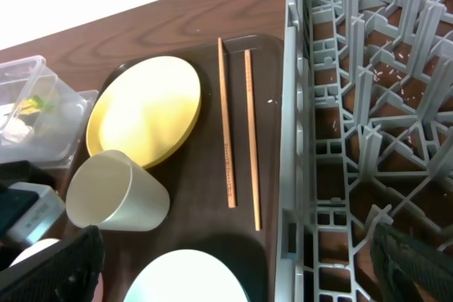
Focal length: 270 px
Considering only the vertical axis of the image, is the cup down or up from the yellow plate at pixel (145,112)?
Answer:
down
Would a 200 mm gap between the fingers be too small for the cup?
Answer:
no
Depth from the camera, the cup as reference: is the yellow plate at pixel (145,112) closer or farther?
Answer:
farther
